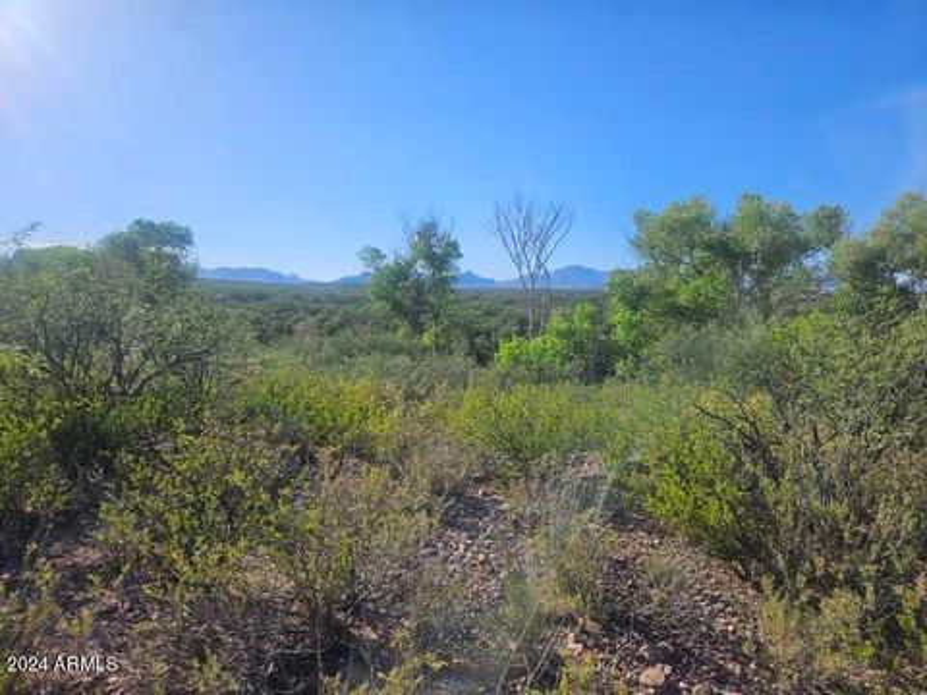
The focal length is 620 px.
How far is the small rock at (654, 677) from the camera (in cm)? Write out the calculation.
Opposite edges: (638, 677), (667, 677)
Real size ~ 10.8 cm
Size in pixels = 667 - 638 = 29 px
Depth = focal length * real size / size in pixels = 620 * 10.8 / 29 = 230.9 cm
